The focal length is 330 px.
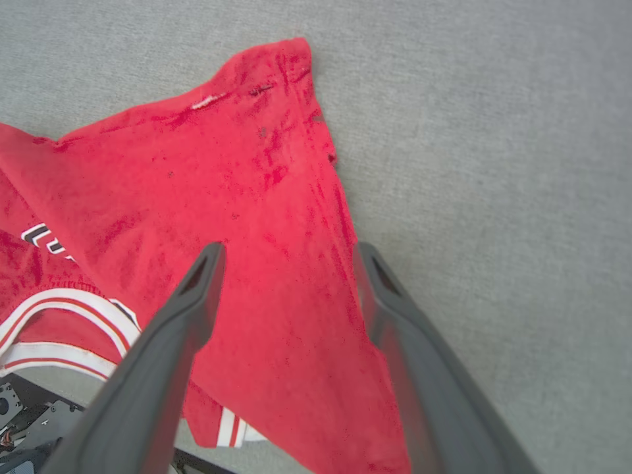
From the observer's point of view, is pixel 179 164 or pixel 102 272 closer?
pixel 102 272

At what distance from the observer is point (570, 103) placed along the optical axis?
215 millimetres

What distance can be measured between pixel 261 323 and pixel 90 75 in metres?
0.238

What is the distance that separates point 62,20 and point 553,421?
46.5 cm

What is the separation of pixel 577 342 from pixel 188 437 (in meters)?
0.245

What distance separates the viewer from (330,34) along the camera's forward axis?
8.97 inches

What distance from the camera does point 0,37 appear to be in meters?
0.248

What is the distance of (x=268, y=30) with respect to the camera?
0.231 metres

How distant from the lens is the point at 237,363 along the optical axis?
189 millimetres

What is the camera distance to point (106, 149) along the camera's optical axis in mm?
219

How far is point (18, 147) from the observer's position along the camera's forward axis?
7.65 inches

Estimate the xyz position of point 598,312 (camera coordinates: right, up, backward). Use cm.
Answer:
(16.5, -4.4, -19.8)

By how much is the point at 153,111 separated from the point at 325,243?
0.156 m

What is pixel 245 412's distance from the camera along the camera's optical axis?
18.6 centimetres

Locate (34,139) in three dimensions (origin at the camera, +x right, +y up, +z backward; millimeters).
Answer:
(-206, 72, -210)

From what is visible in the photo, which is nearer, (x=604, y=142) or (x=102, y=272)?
(x=102, y=272)

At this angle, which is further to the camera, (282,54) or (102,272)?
(282,54)

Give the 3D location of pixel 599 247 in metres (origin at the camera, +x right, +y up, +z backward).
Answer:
(0.169, -0.006, -0.203)

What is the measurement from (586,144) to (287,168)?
18.8 cm

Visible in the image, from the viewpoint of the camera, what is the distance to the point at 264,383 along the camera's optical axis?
188mm

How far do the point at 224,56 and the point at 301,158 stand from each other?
104 mm
